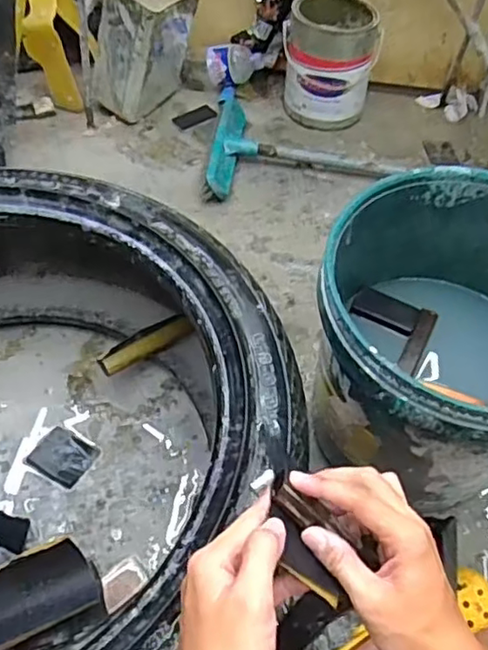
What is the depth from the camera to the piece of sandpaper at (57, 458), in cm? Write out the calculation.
Edge pixels: (38, 441), (85, 472)
Actual size across the view ≈ 7.2 cm
Size in pixels = √((85 − 38)² + (472 − 441)²) = 56 px
Focal length ≈ 630 px
Distance = focal length × actual size ÷ size in pixels = 630 × 7.2 ÷ 56 = 81.0 cm
